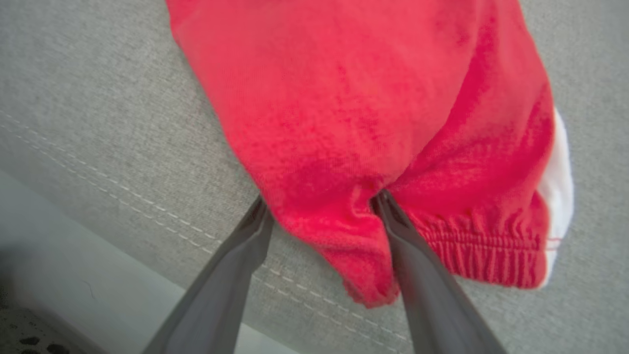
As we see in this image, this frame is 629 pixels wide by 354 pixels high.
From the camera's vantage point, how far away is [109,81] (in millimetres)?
115

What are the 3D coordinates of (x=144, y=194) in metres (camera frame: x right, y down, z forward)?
(-0.080, 0.009, 0.113)

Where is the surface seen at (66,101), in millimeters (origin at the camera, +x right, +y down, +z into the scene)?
(-122, -36, 114)

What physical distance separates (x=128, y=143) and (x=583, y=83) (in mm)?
232

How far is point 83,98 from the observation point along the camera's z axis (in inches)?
4.49

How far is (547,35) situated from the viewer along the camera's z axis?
0.402 ft

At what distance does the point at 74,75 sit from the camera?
11.4 centimetres

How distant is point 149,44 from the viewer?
11.5cm

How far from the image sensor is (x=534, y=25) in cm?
12.3

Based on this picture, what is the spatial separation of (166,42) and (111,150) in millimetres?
59

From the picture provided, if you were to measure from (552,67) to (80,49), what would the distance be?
0.781 ft

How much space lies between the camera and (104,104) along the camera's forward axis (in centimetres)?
11.5

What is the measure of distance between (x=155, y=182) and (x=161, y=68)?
0.056m

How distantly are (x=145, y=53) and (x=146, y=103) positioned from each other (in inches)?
0.96

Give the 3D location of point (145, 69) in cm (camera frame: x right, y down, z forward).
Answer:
(-8.3, -5.2, 11.6)

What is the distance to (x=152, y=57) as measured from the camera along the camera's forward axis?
0.116 m

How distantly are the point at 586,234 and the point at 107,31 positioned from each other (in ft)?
0.796

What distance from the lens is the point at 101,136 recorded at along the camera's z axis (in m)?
0.114
